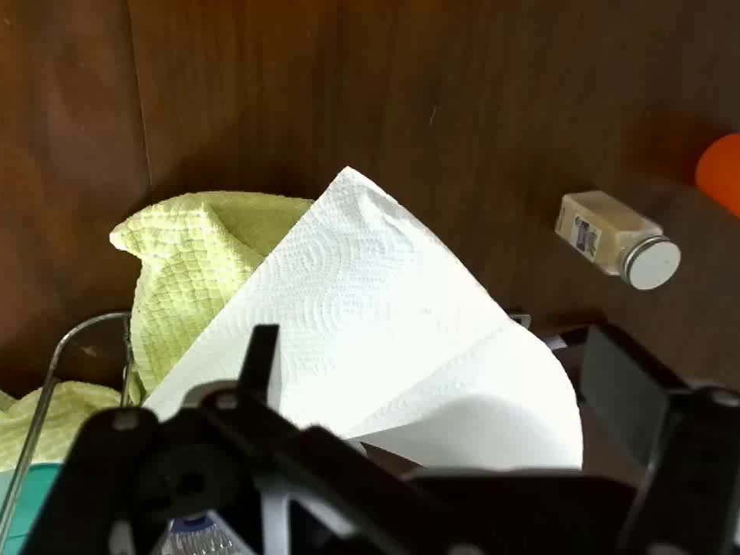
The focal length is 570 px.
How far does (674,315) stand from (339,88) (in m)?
0.481

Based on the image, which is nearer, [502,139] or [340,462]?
[340,462]

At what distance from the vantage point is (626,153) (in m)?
0.535

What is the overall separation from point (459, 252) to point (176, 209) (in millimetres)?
267

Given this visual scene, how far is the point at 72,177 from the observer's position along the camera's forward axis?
1.319 ft

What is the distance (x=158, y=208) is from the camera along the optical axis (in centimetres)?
40.4

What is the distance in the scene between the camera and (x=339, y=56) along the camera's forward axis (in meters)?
0.416

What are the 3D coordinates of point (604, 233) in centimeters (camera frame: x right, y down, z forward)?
(19.0, -3.6, 47.7)

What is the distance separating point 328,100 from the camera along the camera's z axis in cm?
43.0

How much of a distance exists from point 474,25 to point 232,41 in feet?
0.593

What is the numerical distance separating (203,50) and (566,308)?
442mm

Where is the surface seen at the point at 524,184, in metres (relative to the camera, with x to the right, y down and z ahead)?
(0.138, -0.083, 0.520)

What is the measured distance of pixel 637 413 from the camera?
13.9 cm

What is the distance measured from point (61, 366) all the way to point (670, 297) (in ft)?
2.072

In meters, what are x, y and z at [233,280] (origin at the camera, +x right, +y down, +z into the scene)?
(-0.101, 0.003, 0.411)

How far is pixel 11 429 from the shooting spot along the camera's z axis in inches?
17.83

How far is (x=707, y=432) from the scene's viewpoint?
101 millimetres

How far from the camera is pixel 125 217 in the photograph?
42.9 centimetres

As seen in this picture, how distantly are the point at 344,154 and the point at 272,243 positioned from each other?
98mm

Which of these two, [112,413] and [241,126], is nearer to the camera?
[112,413]

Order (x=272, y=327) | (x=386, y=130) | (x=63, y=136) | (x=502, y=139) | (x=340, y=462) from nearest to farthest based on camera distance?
1. (x=340, y=462)
2. (x=272, y=327)
3. (x=63, y=136)
4. (x=386, y=130)
5. (x=502, y=139)

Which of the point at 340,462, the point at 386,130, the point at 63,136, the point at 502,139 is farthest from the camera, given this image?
the point at 502,139

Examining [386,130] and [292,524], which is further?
[386,130]
